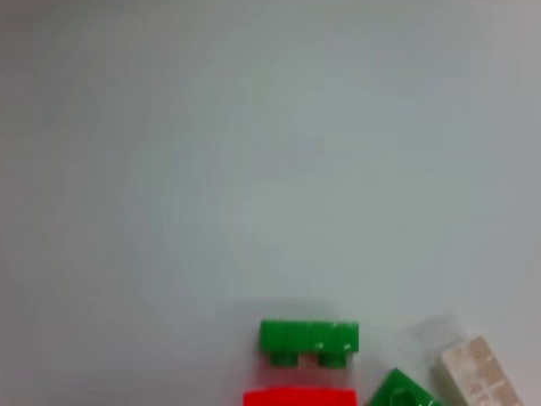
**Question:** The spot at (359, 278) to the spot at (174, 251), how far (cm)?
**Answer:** 6.5 cm

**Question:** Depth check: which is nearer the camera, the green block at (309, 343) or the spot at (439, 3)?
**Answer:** The green block at (309, 343)

